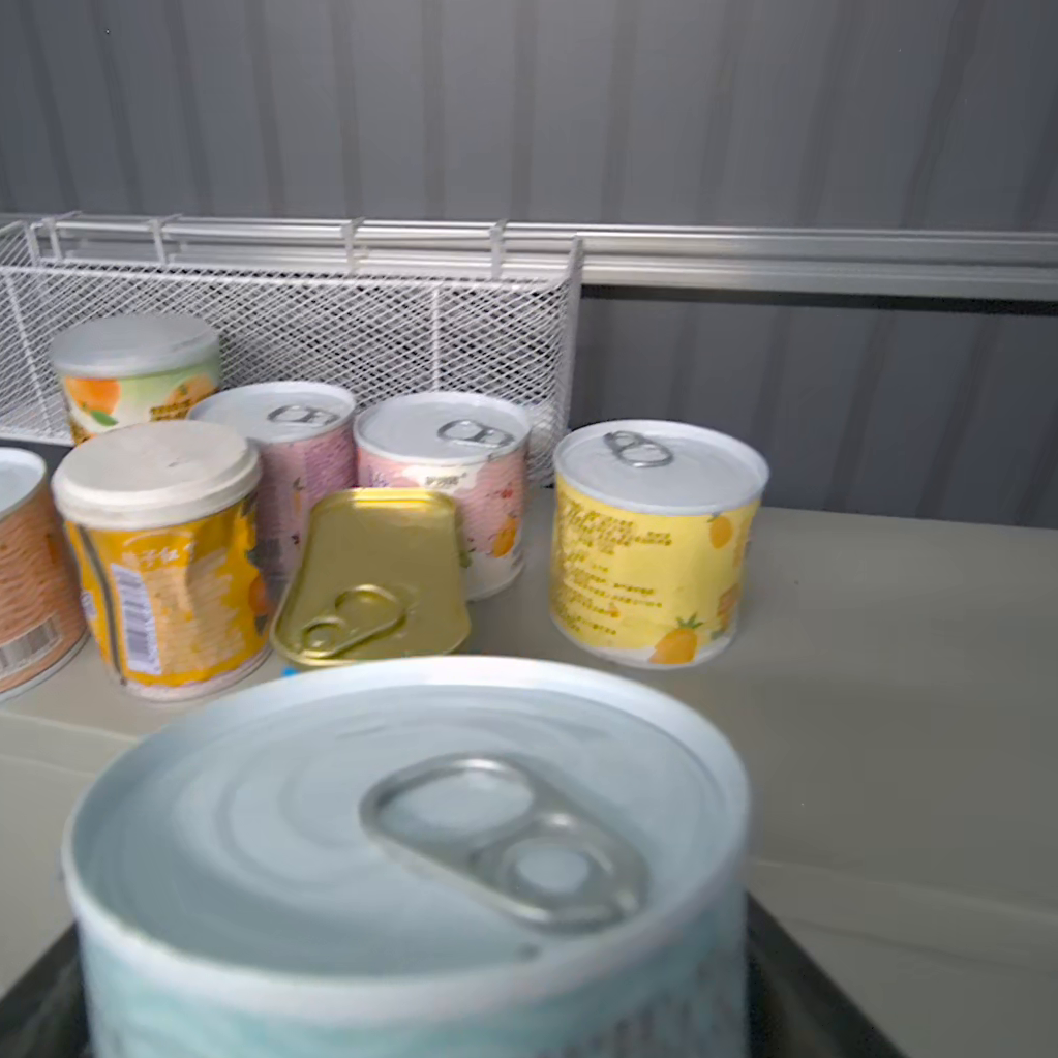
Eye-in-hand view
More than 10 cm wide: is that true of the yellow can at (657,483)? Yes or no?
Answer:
No.
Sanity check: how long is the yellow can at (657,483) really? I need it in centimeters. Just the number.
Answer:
9.2
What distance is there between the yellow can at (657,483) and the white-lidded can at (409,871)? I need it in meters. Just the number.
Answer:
0.193
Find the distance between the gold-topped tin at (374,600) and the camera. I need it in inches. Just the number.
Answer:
8.2
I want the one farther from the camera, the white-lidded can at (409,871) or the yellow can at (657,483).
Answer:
yellow can
